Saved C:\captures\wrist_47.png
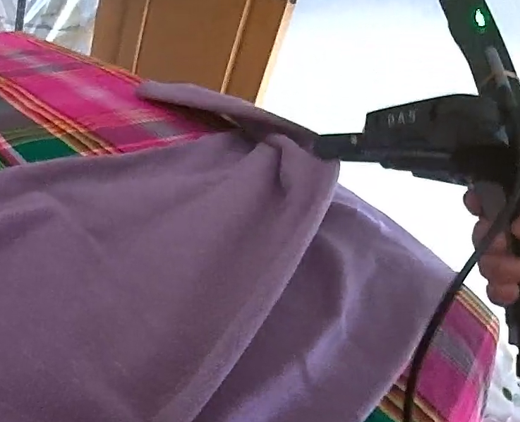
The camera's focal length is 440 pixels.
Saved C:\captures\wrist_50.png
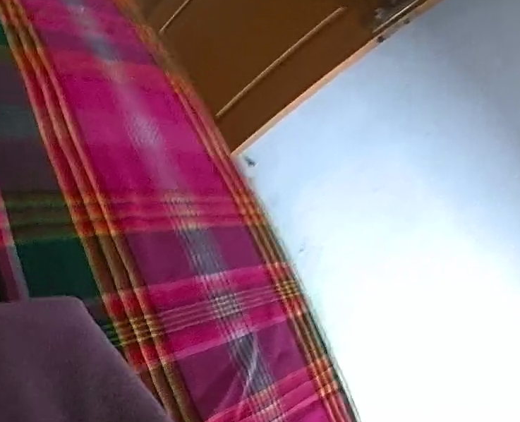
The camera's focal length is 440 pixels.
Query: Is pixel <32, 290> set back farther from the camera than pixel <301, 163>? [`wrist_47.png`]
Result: Nope
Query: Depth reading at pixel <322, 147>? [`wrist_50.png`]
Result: Seen from the camera, pixel <322, 147> lies at a depth of 1.502 metres.
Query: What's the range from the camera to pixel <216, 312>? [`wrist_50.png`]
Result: From the look of it, pixel <216, 312> is 0.258 metres from the camera.
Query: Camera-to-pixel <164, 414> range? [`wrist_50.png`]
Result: Pixel <164, 414> has a depth from the camera of 0.151 metres.
